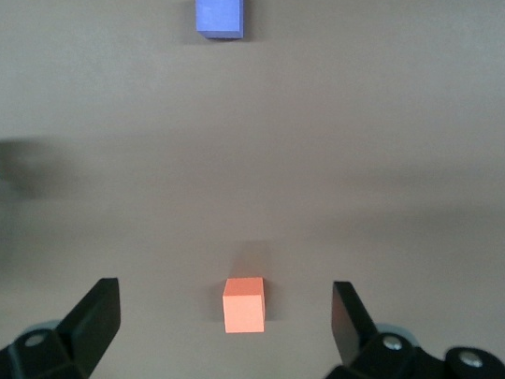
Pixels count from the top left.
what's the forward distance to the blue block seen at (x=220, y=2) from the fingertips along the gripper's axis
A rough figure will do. 35 centimetres
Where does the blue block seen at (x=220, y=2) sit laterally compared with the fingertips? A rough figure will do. 3 centimetres to the left
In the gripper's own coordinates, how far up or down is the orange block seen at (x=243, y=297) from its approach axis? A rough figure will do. 20 centimetres down
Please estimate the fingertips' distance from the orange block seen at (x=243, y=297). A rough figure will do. 43 centimetres
